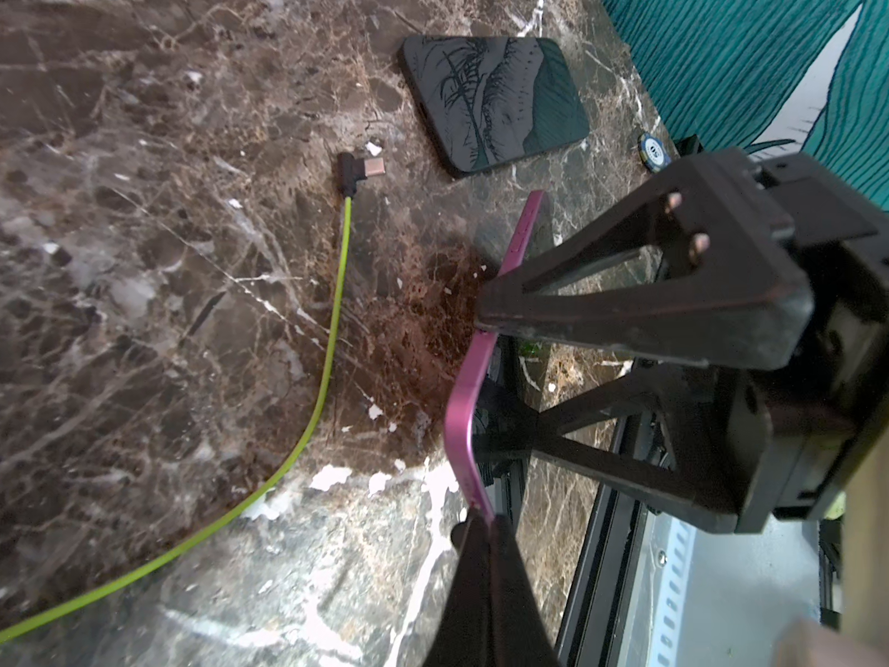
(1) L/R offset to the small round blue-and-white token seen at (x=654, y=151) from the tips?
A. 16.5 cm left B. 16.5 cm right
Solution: B
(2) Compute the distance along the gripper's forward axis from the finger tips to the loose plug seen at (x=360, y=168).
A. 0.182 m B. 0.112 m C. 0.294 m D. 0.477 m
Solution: B
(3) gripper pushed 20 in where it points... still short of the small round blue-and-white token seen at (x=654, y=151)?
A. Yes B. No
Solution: B
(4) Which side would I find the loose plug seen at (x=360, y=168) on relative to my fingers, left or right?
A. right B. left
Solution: B
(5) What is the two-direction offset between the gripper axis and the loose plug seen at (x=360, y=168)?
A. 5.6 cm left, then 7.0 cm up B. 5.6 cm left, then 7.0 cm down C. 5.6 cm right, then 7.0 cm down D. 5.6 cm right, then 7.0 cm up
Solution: A
